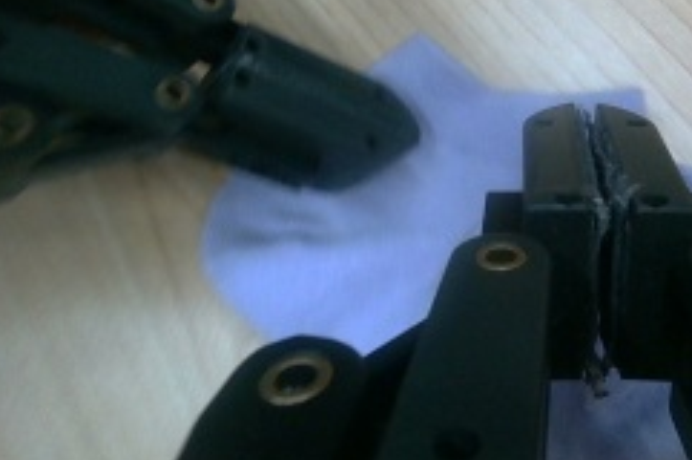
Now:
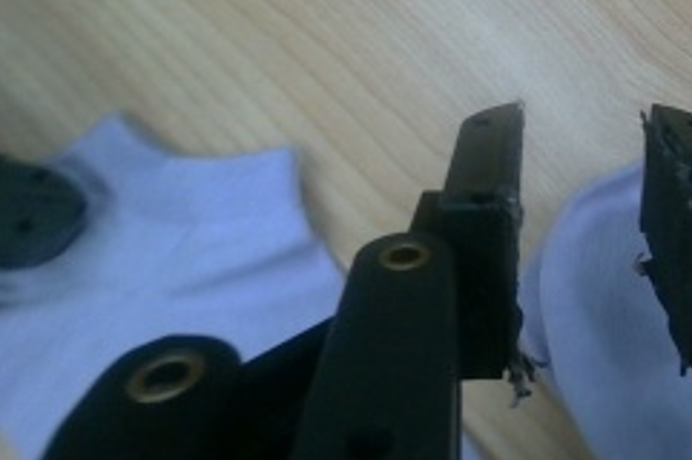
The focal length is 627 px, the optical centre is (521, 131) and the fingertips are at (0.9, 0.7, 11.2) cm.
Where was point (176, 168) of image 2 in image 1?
[496, 103]
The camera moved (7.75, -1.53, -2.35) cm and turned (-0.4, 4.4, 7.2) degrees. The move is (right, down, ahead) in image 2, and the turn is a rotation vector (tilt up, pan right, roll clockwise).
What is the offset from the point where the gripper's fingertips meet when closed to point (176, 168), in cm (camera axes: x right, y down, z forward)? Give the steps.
In image 1: (496, 103)
Lens distortion: small
Corrected for the turn = (496, 103) rotated by (0.4, -4.4, -7.2) degrees = (444, 105)
Disparity in x = 444 - 176 = 268 px
Pixels from centre = 444 - 521 = -77 px
Depth = (focal length · move right - pixels from centre · move ahead) / disparity = (627 · 7.75 - (-77) · (-2.35)) / 268 = (4859.25 - 180.95) / 268 = 4678.3 / 268 = 17.5 cm
Right of the camera = (x - centre x) · depth / focal length = (176 - 521) · 17.5 / 627 = -9.6 cm
Down from the camera = (y - centre y) · depth / focal length = (168 - 131) · 17.5 / 627 = 1.0 cm
From the fingertips = (right, down, depth) - fingertips = (-9.6, 1.0, 17.5) - (0.9, 0.7, 11.2) = (-10.5, 0.3, 6.3) cm
Would closing now pinch that exact spot? no
